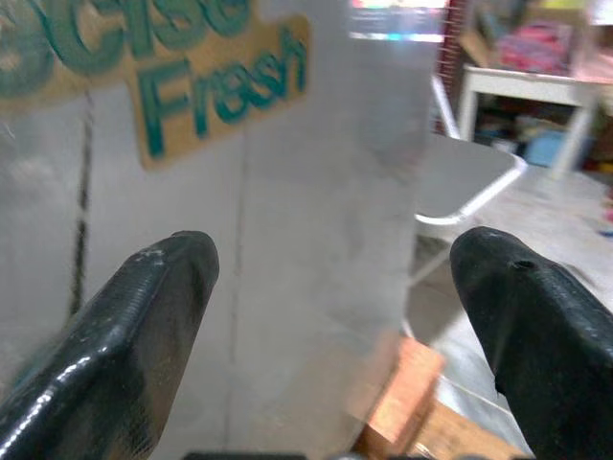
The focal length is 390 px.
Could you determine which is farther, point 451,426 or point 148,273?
point 451,426

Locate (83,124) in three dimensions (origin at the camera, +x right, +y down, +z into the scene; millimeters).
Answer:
(-80, -38, 137)

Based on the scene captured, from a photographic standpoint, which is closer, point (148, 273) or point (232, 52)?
point (148, 273)

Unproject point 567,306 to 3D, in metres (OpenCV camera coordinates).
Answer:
(0.042, 0.012, 0.062)

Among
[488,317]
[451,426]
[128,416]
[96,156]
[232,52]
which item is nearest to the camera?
[128,416]

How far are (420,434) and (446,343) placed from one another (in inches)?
9.22

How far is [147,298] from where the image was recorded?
6.4cm

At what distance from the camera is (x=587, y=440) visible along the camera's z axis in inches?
2.42

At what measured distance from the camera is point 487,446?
79.7 centimetres

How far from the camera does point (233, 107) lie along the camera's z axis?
0.202m

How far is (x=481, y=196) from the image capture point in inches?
31.19

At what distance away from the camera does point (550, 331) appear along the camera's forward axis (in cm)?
6.4

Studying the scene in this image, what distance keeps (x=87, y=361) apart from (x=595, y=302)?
0.079 m

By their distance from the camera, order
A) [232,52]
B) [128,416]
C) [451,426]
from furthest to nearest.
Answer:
[451,426] > [232,52] > [128,416]

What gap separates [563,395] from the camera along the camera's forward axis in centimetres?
6.2

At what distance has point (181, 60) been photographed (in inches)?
6.51

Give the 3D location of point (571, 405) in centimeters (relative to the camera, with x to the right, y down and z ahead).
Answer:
(4.1, 2.8, 6.1)

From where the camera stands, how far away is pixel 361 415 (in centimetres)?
64.4

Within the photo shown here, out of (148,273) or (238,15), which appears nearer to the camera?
(148,273)

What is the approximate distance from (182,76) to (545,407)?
17.0 cm

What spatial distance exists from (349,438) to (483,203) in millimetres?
511

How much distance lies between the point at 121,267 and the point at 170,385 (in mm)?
24

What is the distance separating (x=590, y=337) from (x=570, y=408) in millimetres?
13
